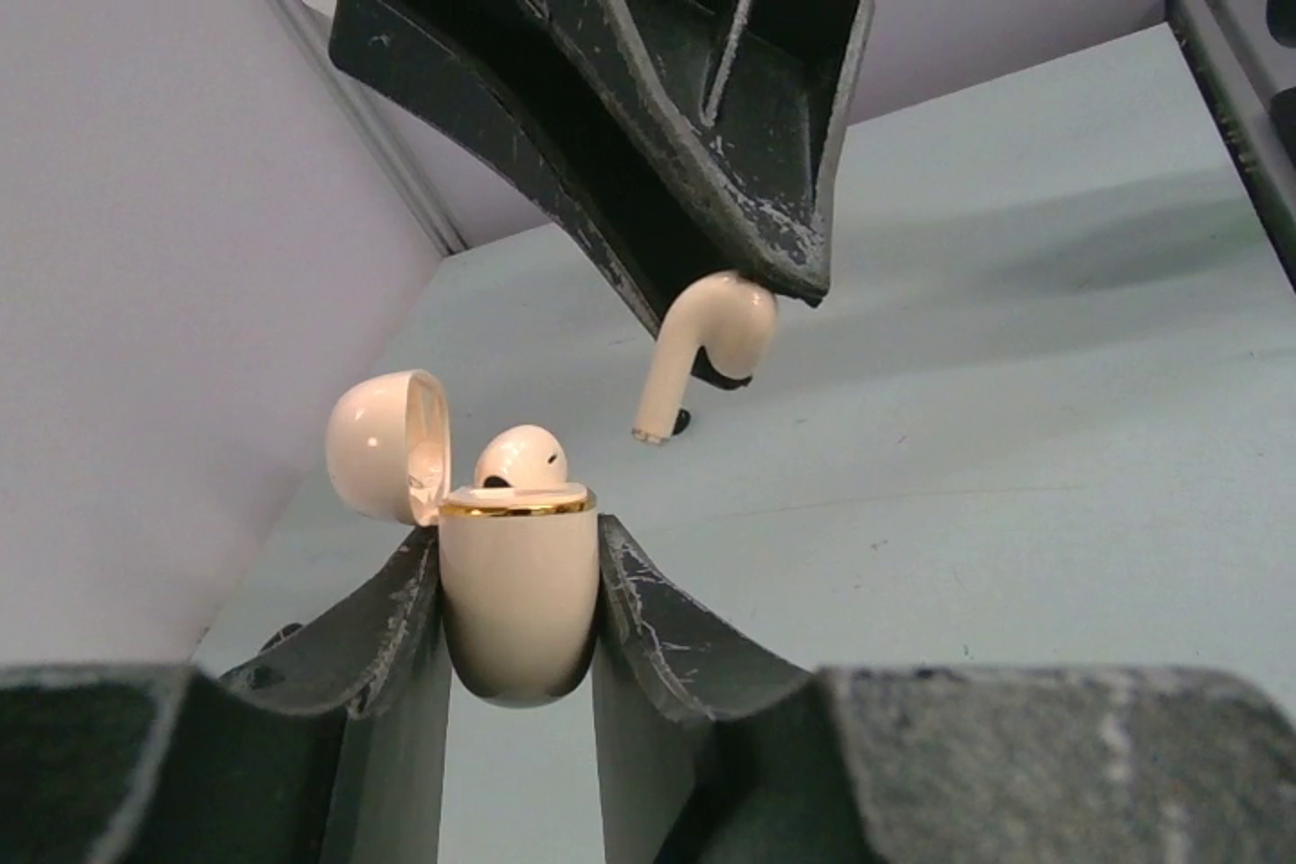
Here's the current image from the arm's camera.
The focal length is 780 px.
1. will need to grip the lid near (x=387, y=431), how wide is it
0.7 inches
2. Measure the lid near (x=387, y=431) to the earbud near (x=519, y=463), straight line.
1.0 inches
3. What's the distance from my viewpoint to the lid near (x=387, y=431)?
4.1 inches
